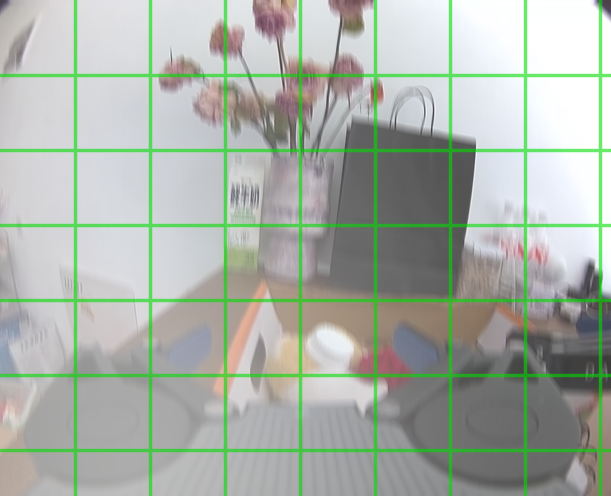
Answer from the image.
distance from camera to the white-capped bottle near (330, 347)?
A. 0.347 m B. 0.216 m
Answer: B. 0.216 m
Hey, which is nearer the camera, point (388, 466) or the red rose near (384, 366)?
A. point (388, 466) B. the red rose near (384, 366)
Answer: A. point (388, 466)
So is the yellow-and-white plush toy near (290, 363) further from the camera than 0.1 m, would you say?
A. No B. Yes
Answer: B. Yes
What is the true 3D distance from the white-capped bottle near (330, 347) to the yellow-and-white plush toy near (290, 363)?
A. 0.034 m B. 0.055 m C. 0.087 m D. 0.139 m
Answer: A. 0.034 m
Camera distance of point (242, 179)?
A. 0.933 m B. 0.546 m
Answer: B. 0.546 m
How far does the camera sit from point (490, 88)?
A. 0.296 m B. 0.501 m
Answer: B. 0.501 m
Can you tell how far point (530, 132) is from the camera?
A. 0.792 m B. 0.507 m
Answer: B. 0.507 m
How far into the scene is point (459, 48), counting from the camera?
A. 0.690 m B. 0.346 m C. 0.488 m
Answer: C. 0.488 m
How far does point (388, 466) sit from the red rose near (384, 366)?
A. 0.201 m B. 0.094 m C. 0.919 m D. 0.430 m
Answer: A. 0.201 m
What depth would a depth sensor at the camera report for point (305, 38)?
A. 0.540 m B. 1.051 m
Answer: A. 0.540 m
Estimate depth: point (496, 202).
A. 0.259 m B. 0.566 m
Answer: B. 0.566 m
